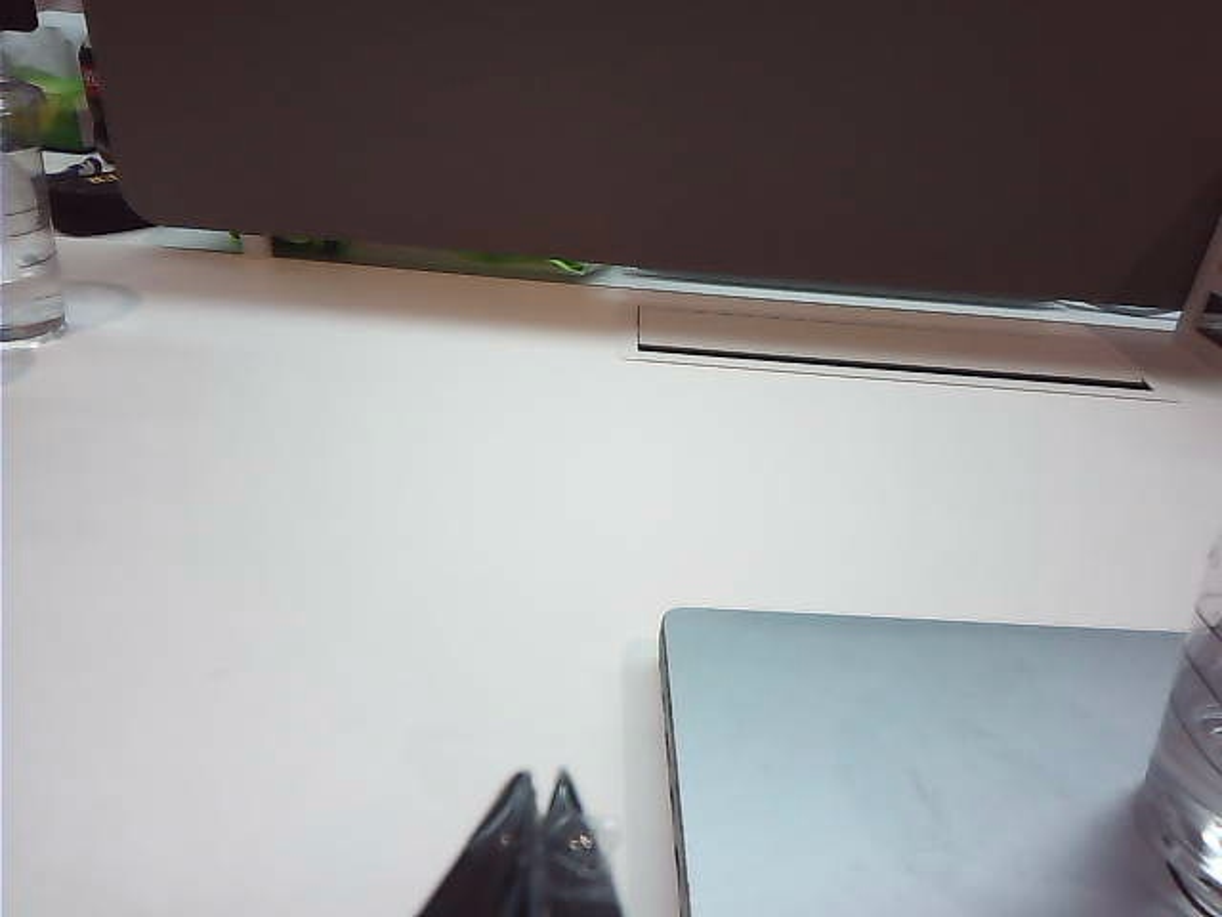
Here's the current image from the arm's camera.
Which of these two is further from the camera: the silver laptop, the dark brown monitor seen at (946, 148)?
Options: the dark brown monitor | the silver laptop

the dark brown monitor

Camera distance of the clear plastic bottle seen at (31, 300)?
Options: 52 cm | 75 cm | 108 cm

52 cm

